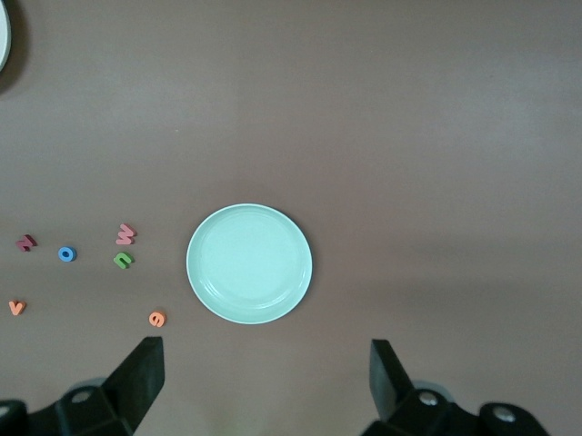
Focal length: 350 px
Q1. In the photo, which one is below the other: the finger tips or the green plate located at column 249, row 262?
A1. The finger tips appear below the green plate located at column 249, row 262 in the photo.

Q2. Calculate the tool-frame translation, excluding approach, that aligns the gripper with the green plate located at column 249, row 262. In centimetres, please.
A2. Move the gripper 5.7 cm to the left and 5.9 cm down.

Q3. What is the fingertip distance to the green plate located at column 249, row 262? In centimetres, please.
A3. 41.7 cm, roughly.

